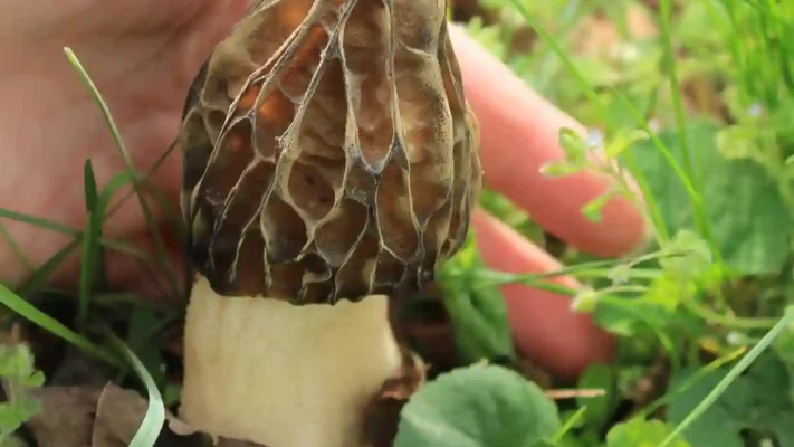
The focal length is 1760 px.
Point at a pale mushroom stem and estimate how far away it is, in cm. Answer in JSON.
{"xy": [289, 381], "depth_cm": 32.2}
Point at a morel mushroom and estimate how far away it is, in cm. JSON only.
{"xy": [323, 193], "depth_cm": 29.9}
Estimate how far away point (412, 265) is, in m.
0.30
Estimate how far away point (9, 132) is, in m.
0.34
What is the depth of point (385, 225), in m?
0.30
